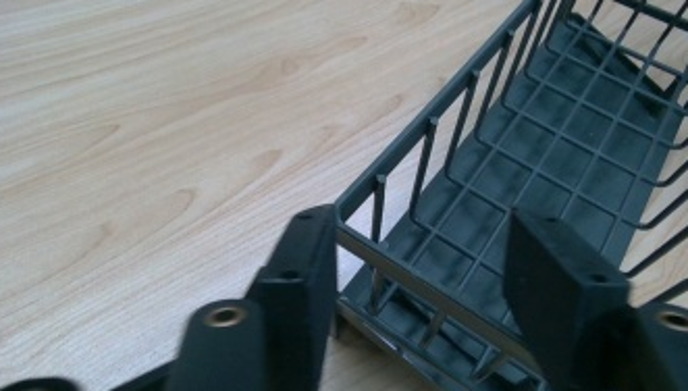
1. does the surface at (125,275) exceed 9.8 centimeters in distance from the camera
yes
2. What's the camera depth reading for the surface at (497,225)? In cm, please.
22.0
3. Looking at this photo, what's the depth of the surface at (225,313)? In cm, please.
7.0
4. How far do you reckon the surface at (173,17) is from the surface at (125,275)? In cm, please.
18.7
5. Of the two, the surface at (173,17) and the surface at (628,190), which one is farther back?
surface at (173,17)
